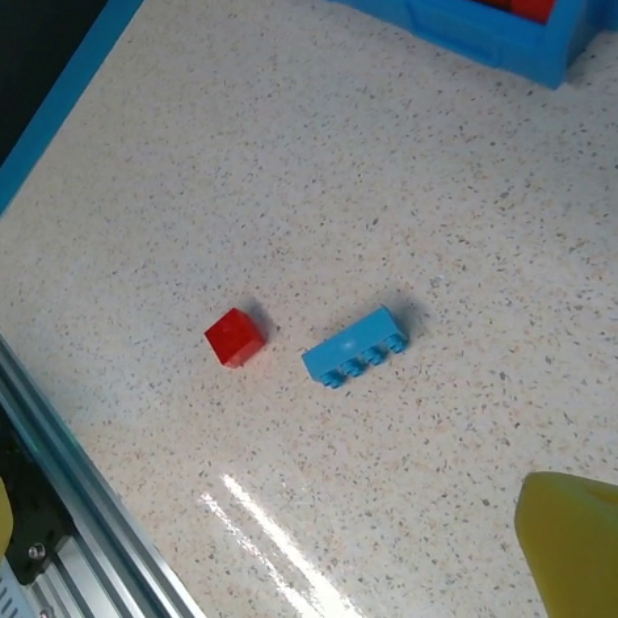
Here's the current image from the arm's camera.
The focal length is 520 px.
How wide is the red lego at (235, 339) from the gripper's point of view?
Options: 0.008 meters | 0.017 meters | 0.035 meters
0.035 meters
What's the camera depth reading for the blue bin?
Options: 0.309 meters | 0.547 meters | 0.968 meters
0.309 meters
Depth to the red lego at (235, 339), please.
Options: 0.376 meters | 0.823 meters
0.376 meters
